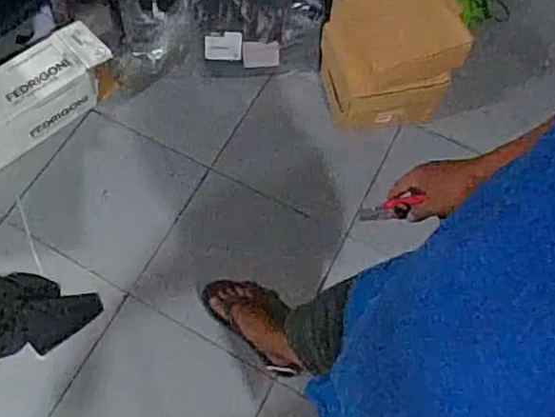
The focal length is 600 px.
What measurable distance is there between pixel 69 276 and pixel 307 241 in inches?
24.46

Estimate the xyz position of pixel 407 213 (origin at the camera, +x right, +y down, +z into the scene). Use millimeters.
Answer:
(159, 4, 779)

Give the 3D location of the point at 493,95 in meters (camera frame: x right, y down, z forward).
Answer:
(0.581, -0.313, 1.696)

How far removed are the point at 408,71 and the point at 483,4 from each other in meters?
0.32

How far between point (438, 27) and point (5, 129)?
1180mm

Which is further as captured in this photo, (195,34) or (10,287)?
(195,34)

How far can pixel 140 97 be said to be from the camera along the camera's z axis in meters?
1.66

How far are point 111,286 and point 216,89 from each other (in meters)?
0.64

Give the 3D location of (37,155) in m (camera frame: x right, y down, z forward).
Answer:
(-0.657, -0.143, 1.566)

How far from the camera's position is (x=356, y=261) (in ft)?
5.03

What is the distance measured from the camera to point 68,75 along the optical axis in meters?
1.53

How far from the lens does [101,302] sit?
1465 mm

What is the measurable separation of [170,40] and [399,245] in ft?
2.85

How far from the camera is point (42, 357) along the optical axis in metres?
1.39

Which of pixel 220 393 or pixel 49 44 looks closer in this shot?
pixel 220 393

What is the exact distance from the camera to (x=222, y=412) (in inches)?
54.12

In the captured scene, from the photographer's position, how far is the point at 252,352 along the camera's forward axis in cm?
141.4

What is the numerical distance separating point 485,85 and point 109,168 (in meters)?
1.03

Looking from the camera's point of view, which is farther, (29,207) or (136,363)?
(29,207)

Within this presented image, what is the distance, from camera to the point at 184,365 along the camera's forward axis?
1.40m

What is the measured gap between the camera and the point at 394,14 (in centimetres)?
159.2
